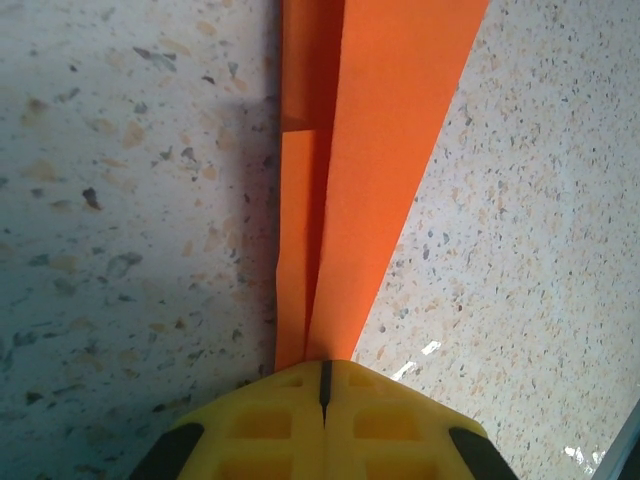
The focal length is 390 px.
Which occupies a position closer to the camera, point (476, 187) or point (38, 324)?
point (38, 324)

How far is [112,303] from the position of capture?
0.067 metres

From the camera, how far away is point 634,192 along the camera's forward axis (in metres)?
0.214

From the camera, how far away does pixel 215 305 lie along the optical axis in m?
0.078

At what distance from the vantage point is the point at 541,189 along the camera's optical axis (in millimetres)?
151

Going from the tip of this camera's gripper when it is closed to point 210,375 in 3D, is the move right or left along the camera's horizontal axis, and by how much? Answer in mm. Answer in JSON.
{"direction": "left", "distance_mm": 23}

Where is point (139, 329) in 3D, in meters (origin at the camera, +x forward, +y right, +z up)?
(0.070, -0.032, -0.016)

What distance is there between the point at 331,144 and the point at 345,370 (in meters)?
0.049

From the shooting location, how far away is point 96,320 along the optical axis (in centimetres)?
6.5

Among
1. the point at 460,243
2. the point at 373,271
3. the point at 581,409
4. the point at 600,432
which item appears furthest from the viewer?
the point at 600,432

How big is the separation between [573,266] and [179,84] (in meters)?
0.183

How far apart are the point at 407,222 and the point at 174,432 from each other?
75 mm

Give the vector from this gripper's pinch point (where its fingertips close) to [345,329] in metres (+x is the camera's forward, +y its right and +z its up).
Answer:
(0.003, 0.005, 0.012)

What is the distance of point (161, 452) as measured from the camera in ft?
0.182

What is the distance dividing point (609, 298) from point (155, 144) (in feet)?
0.793

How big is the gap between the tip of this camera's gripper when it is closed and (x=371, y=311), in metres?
0.022

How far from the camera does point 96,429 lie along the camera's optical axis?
0.221 ft

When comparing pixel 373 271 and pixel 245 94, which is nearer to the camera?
pixel 245 94

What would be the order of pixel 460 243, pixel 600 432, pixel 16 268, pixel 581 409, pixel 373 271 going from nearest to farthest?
pixel 16 268 < pixel 373 271 < pixel 460 243 < pixel 581 409 < pixel 600 432

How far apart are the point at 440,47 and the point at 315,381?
0.279 feet

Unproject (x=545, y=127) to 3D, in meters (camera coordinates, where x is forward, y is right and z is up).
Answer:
(0.147, 0.086, 0.043)

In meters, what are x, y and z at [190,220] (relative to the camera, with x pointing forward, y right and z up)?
(0.073, -0.024, 0.004)

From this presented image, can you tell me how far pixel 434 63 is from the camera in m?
0.097

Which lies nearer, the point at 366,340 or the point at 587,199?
the point at 366,340

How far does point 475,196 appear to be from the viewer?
0.125 metres

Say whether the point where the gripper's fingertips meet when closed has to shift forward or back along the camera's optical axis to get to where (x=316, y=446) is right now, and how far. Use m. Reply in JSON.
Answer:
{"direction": "back", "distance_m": 0.036}

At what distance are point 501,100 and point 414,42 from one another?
0.171 ft
